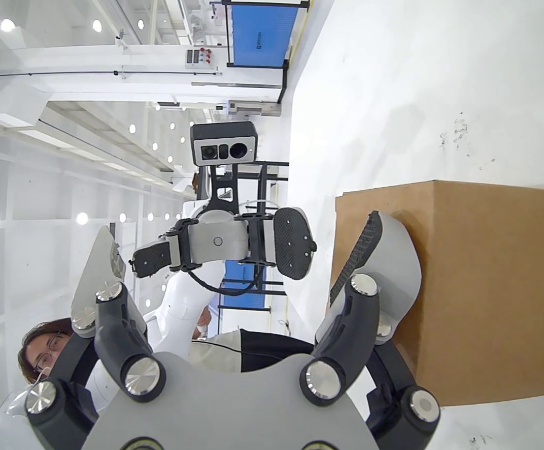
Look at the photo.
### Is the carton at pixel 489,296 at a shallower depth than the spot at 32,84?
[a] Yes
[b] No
a

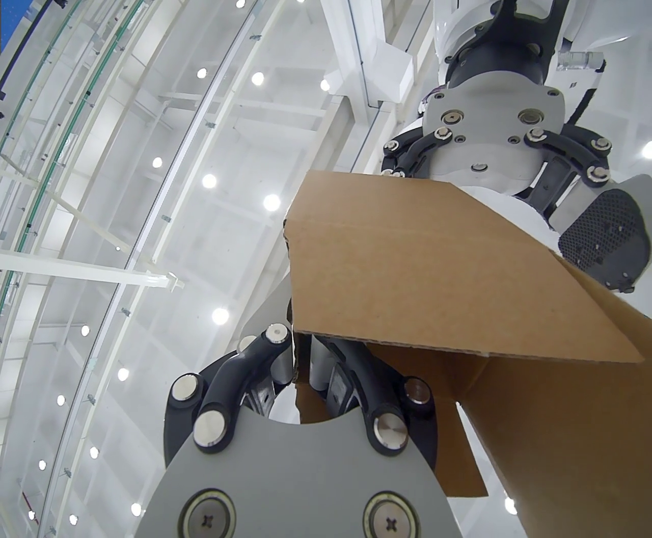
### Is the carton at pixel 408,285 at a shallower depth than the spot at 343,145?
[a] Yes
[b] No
a

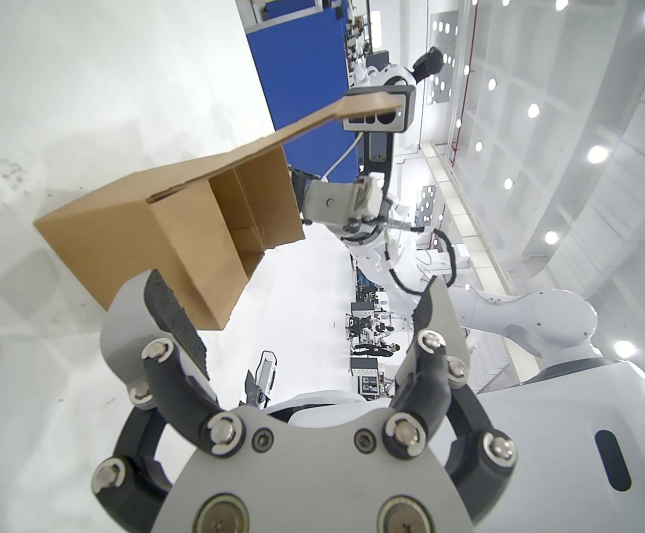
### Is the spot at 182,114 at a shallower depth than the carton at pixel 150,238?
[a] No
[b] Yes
a

